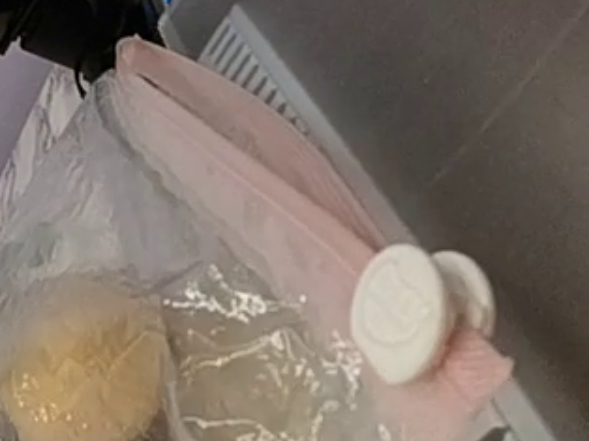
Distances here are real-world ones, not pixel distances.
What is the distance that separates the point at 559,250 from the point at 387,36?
10.0 cm

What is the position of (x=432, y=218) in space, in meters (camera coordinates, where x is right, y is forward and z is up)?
(0.038, 0.174, 0.000)

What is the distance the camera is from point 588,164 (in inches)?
5.49

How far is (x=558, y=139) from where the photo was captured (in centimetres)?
14.7

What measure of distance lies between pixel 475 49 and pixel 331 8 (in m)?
0.08

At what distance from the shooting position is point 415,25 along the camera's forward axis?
197 millimetres

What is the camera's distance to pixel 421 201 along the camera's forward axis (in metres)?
0.18

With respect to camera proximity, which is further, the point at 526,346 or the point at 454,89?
the point at 454,89

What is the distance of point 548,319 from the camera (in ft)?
0.46

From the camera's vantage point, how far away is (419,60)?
7.57 inches

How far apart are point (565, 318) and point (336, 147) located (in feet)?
0.34

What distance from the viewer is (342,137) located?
212mm

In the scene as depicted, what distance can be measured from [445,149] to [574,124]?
4.1 centimetres

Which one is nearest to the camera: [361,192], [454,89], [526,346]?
[526,346]

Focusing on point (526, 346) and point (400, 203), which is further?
point (400, 203)

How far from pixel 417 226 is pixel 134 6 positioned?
28.1cm

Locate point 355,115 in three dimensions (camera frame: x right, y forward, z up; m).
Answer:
(0.021, 0.210, 0.035)

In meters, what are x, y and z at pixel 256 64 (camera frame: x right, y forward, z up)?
(-0.016, 0.268, 0.067)

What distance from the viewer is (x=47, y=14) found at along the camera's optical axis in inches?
13.36

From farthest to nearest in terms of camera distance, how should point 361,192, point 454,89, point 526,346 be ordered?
point 361,192 > point 454,89 > point 526,346

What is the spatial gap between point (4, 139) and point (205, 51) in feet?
1.43

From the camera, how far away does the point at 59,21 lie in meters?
0.35
